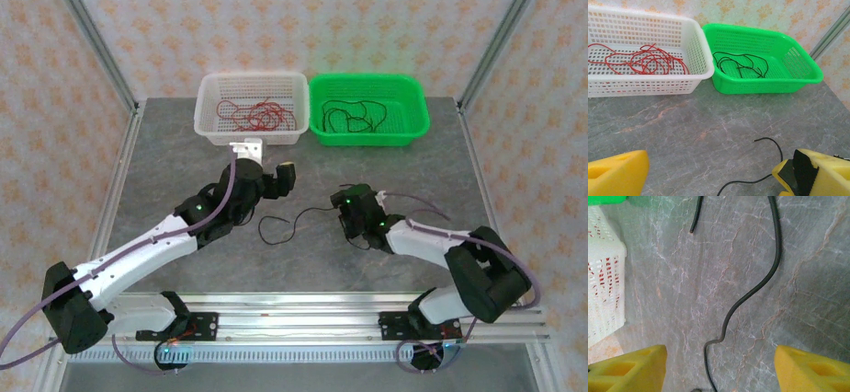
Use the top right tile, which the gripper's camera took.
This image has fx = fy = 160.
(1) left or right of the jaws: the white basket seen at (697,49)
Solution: left
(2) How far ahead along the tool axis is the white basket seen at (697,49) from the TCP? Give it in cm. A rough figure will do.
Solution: 40cm along the approach axis.
